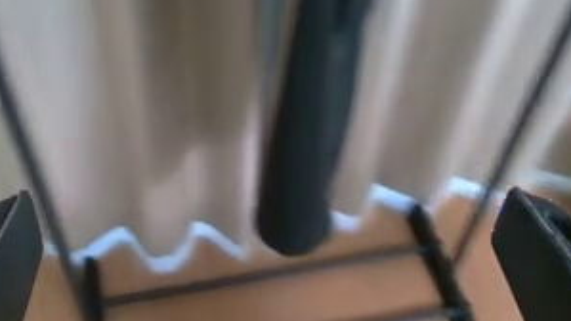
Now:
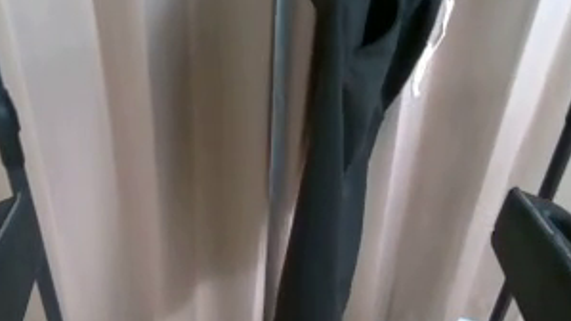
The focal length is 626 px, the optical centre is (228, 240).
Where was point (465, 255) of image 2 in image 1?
[466, 109]
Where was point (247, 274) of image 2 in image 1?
[237, 140]
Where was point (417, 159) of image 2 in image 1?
[418, 11]
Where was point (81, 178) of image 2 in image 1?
[56, 42]
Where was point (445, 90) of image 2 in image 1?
out of view
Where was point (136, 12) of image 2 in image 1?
out of view
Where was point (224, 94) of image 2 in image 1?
out of view
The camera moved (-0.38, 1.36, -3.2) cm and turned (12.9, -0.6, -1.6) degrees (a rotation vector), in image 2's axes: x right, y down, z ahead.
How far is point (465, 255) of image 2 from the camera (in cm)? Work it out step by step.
In image 1: (466, 109)
Lens distortion: small
With the camera's turn undone = (466, 109) rotated by (-12.9, 0.6, 1.6) degrees = (470, 258)
Disparity in x = 470 - 465 = 5 px, too small to triangulate
Depth ≈ 127.2 cm
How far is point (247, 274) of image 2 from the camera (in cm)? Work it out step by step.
In image 1: (237, 140)
Lens distortion: small
With the camera's turn undone = (237, 140) rotated by (-12.9, 0.6, 1.6) degrees = (244, 282)
Disparity in y = 282 - 274 = 8 px, too small to triangulate
Depth ≈ 121.0 cm
